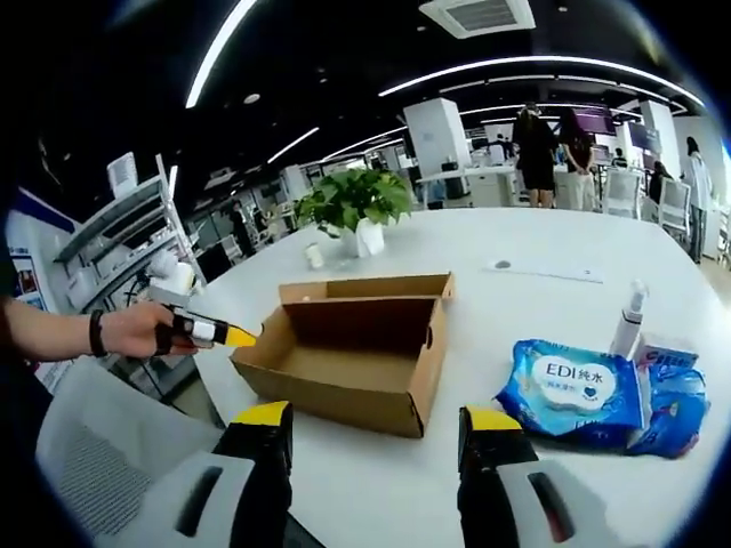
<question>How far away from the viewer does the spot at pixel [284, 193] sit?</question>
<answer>Estimated at 217.5 inches.</answer>
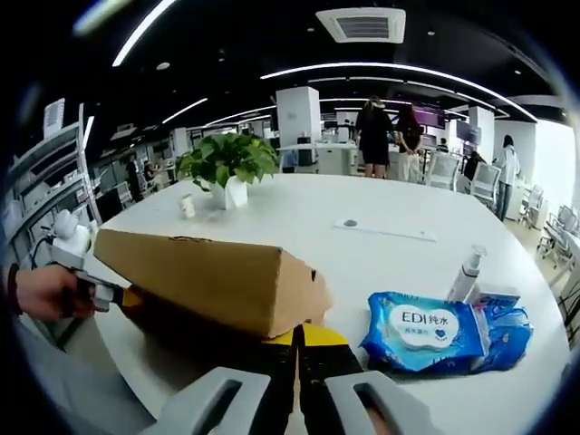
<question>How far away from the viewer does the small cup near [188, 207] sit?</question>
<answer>Estimated at 26.5 inches.</answer>
